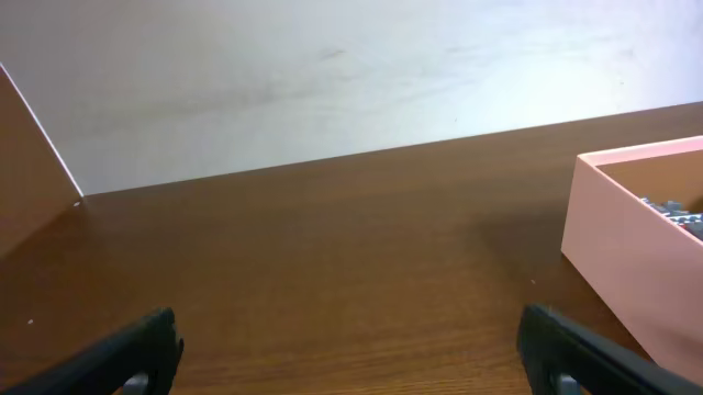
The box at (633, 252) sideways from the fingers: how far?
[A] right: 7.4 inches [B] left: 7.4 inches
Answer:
A
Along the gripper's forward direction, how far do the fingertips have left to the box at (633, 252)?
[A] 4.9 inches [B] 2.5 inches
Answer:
A
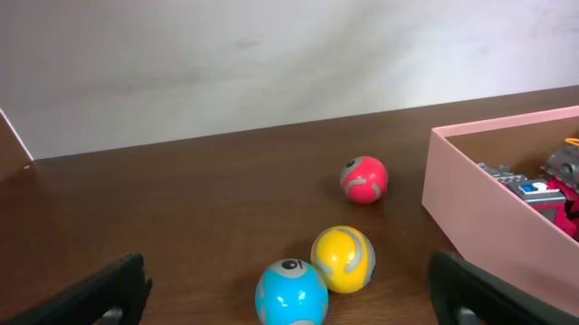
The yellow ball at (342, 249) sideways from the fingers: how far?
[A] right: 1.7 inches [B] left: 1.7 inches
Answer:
A
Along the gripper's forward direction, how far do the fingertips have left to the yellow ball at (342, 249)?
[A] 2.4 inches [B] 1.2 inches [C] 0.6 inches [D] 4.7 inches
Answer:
D
